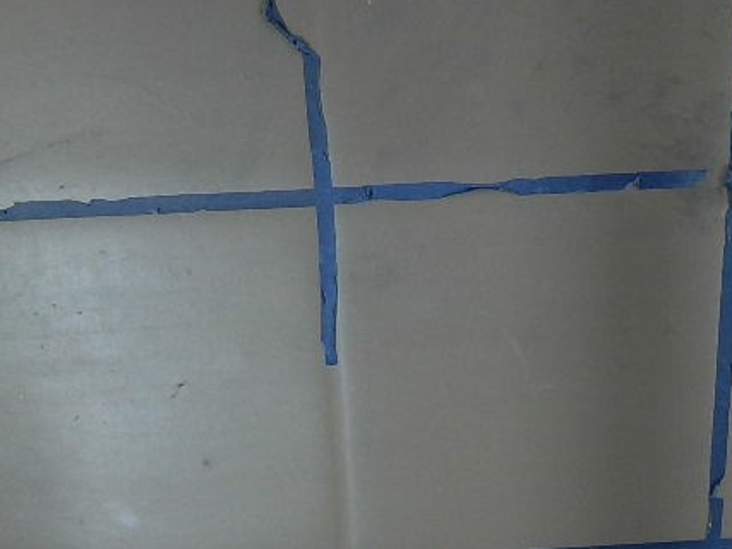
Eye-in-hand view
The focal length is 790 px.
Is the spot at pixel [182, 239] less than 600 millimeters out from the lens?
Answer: Yes.
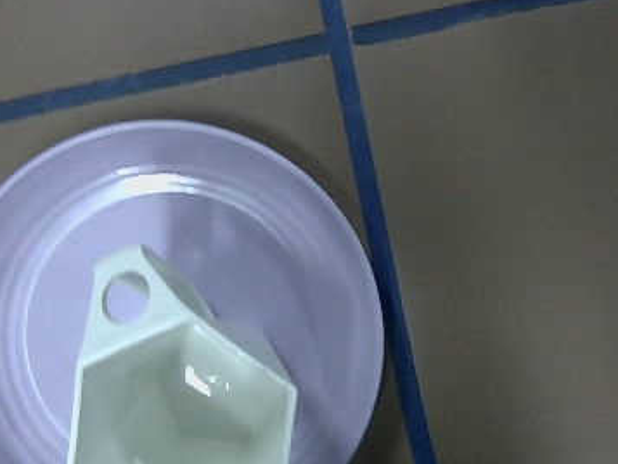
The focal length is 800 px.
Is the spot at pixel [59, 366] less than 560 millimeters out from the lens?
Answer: Yes.
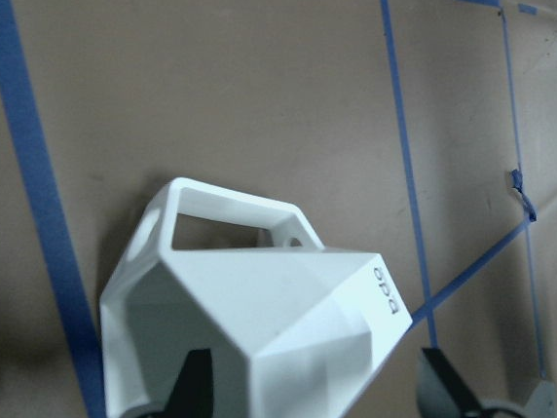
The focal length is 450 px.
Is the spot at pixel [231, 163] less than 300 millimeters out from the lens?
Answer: Yes.
